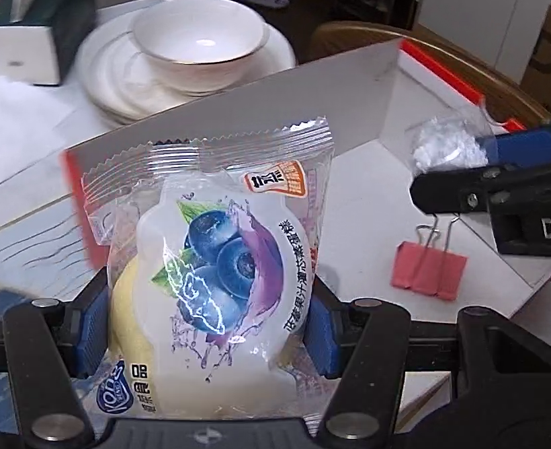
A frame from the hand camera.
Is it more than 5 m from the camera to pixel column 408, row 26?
No.
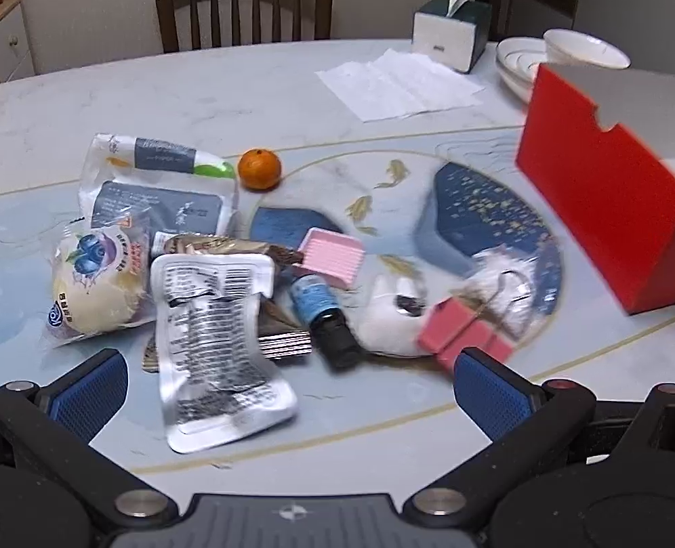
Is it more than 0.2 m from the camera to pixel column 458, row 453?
Yes.
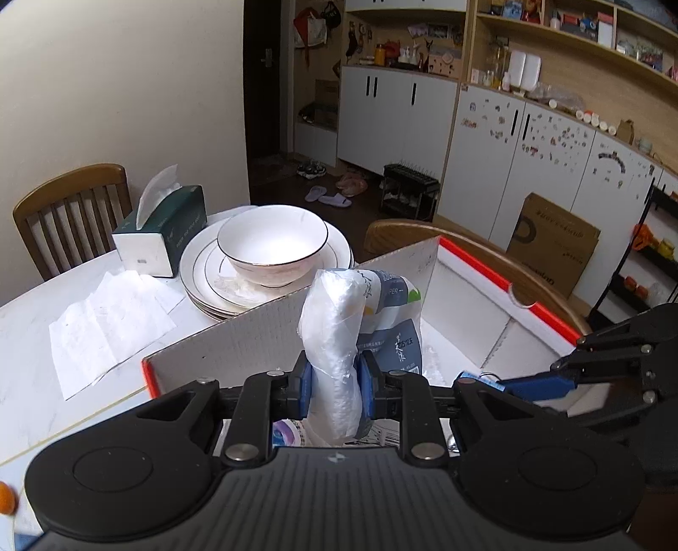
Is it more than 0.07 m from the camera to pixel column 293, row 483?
No.
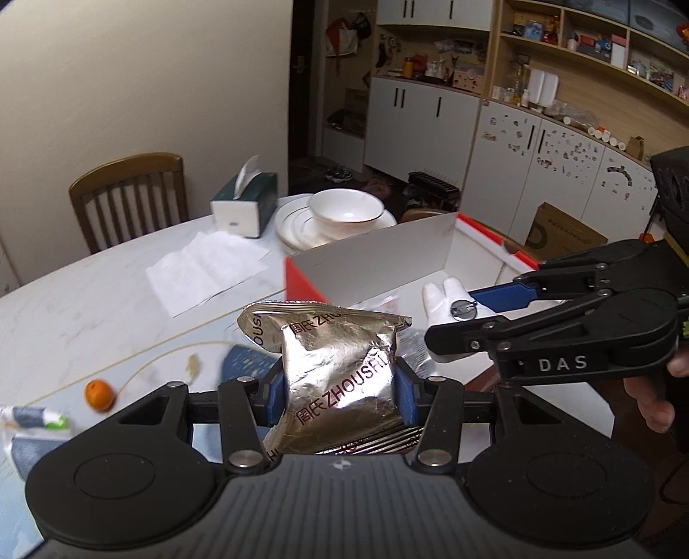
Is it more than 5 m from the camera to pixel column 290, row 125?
No.
